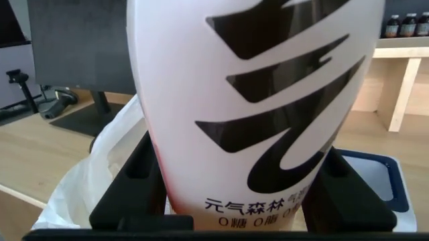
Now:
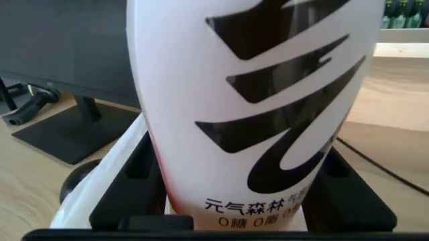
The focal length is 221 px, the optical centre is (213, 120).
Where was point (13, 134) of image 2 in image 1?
[49, 123]
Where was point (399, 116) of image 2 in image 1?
hidden
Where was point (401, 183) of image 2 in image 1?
hidden
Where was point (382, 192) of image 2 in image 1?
hidden
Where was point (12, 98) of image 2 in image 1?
[37, 105]
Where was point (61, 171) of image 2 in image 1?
[85, 141]
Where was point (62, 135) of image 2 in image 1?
[84, 122]
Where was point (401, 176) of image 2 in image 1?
hidden
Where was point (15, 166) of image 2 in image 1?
[55, 140]
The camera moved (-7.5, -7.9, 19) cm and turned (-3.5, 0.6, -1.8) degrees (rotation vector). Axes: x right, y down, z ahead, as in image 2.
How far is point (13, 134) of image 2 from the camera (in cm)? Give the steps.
In image 1: (49, 123)
Lens distortion: small
With the camera's turn undone = (49, 123) rotated by (3.5, -0.6, 1.8) degrees = (45, 104)
Shift in x = 45 − 13 = 32 px
Pixels from centre = 45 − 213 = -168 px
Depth = (focal length × move right − pixels from centre × move ahead) / shift = (221 × (-7.5) − (-168) × 19) / 32 = (-1657.5 − (-3192)) / 32 = 1534.5 / 32 = 48.0 cm
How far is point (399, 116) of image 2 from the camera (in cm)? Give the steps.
In image 1: hidden, so can't triangulate
Depth ≈ 43.4 cm
